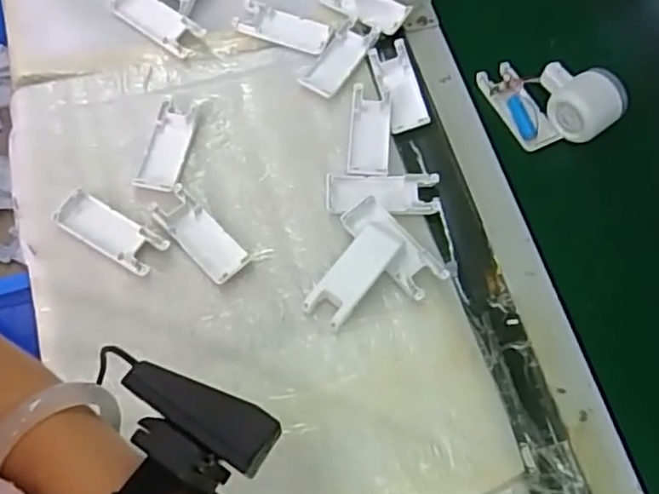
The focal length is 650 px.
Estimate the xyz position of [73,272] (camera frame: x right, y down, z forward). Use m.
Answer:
(-0.228, 0.022, 0.583)

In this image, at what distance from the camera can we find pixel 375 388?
1.770 feet

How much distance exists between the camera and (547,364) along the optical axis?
566mm

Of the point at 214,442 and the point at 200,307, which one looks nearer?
the point at 214,442

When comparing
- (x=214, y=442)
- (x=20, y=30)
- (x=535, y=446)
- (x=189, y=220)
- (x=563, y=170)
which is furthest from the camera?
(x=563, y=170)

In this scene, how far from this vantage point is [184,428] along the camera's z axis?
11.21 inches

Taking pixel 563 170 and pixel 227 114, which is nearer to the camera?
pixel 227 114

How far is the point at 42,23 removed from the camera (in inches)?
26.64

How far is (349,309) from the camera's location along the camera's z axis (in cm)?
56.4

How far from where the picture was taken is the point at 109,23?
686mm

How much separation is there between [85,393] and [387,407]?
10.83 inches

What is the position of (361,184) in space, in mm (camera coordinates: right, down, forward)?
(30, -59, 620)

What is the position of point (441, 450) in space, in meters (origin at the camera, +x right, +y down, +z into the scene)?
(0.090, 0.163, 0.524)

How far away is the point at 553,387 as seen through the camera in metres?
0.56

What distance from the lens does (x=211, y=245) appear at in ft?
1.96

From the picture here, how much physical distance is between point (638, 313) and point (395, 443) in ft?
1.75

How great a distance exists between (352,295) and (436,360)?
9.0cm

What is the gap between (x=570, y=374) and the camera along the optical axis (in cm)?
56.5

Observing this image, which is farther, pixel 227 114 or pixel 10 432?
pixel 227 114

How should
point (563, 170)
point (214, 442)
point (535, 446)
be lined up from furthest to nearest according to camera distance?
point (563, 170) > point (535, 446) > point (214, 442)

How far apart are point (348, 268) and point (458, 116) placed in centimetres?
21.6

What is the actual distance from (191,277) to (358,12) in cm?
34.3

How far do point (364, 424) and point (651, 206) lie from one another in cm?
56.5
